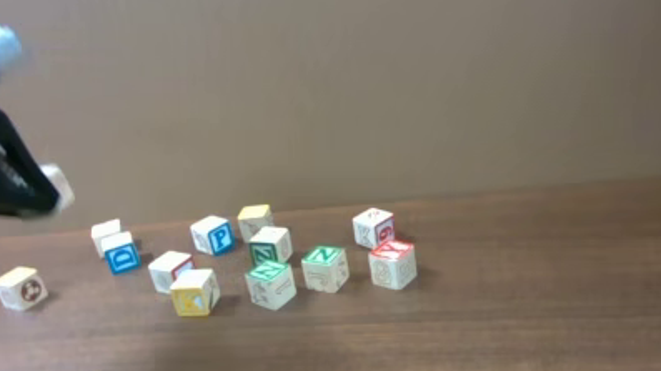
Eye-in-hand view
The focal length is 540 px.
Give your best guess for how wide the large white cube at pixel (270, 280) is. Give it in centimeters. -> 4.0 centimeters
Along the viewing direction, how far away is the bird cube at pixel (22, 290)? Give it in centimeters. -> 52.1 centimeters
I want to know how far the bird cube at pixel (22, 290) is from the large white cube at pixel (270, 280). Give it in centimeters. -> 26.1 centimeters
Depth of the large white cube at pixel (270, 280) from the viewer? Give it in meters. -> 0.457 meters
